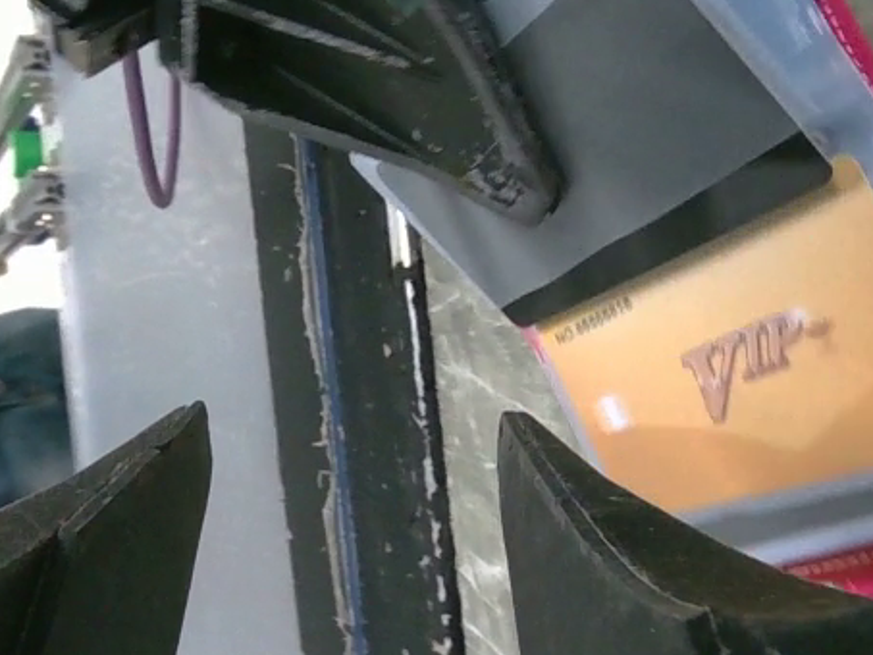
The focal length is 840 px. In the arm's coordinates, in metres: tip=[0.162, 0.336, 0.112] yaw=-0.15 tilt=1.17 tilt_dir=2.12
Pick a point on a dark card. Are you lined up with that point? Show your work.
Dark card: pixel (687, 241)
Spot straight below the gripper: (627, 391)
Error right in the picture ≈ 0.021 m
Error up in the picture ≈ 0.034 m
Picture right, in the arm's axes = (cos(yaw), sin(yaw)) = (cos(-0.15), sin(-0.15)) = (0.989, -0.149)
Picture up, in the arm's axes = (-sin(yaw), cos(yaw)) = (0.149, 0.989)
Move = error right · picture right + error up · picture up = 0.021 · (0.989, -0.149) + 0.034 · (0.149, 0.989) = (0.026, 0.030) m
Goal = tip + move = (0.162, 0.336) + (0.026, 0.030) = (0.188, 0.366) m
Distance to move = √(0.026² + 0.030²) = 0.040 m
Lined up (within 0.02 m)? 0.040 ≥ 0.02, so no
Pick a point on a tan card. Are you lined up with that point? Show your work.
Tan card: pixel (783, 386)
Spot straight below the gripper: (627, 391)
Error right in the picture ≈ 0.033 m
Error up in the picture ≈ 0.006 m
Picture right, in the arm's axes = (cos(yaw), sin(yaw)) = (cos(-0.15), sin(-0.15)) = (0.989, -0.149)
Picture up, in the arm's axes = (-sin(yaw), cos(yaw)) = (0.149, 0.989)
Move = error right · picture right + error up · picture up = 0.033 · (0.989, -0.149) + 0.006 · (0.149, 0.989) = (0.034, 0.001) m
Goal = tip + move = (0.162, 0.336) + (0.034, 0.001) = (0.196, 0.337) m
Distance to move = √(0.034² + 0.001²) = 0.034 m
Lined up (within 0.02 m)? 0.034 ≥ 0.02, so no
